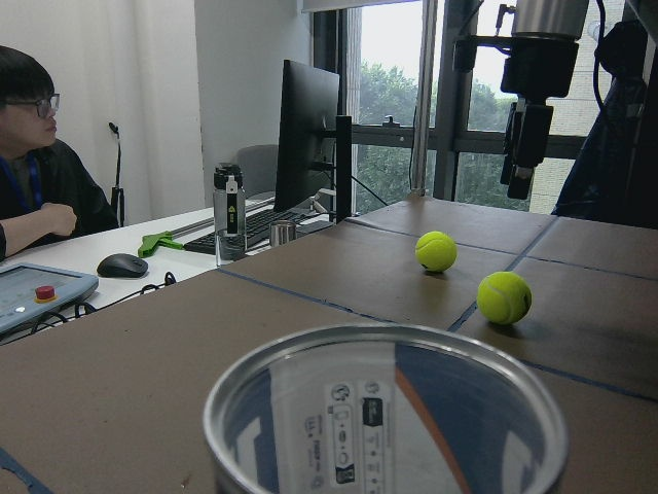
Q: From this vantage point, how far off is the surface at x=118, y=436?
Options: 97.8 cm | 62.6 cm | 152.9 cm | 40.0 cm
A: 40.0 cm
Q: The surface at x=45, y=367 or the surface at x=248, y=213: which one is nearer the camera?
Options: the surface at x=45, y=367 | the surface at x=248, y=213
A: the surface at x=45, y=367
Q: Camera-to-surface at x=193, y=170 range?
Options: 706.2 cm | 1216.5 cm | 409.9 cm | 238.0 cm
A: 238.0 cm
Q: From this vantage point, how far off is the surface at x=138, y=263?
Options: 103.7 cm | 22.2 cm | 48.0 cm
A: 103.7 cm
